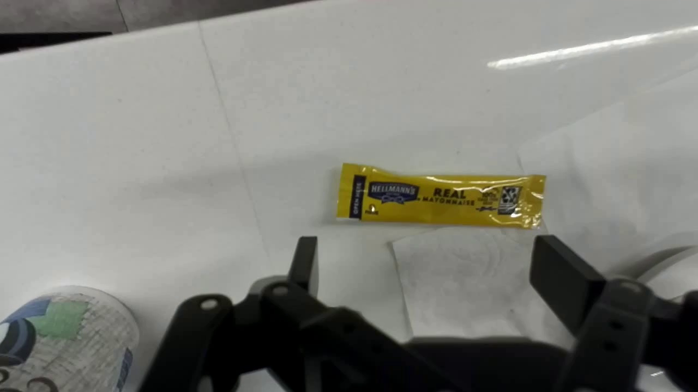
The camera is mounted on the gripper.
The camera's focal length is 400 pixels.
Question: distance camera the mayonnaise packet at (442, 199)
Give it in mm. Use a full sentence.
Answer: The estimated depth of the mayonnaise packet at (442, 199) from the camera is 204 millimetres.

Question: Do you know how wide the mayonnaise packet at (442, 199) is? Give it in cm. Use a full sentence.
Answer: To grasp the mayonnaise packet at (442, 199), the gripper must open about 2.6 centimetres.

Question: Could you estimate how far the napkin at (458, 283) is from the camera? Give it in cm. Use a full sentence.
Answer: The depth of the napkin at (458, 283) is 23.4 centimetres.

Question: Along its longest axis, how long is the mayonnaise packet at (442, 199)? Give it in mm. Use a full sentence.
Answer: In the real world, the longest dimension of the mayonnaise packet at (442, 199) is about 109 millimetres.

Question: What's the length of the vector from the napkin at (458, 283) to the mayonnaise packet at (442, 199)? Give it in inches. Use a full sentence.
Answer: A string stretched from the napkin at (458, 283) to the mayonnaise packet at (442, 199) would measure 2.4 inches.

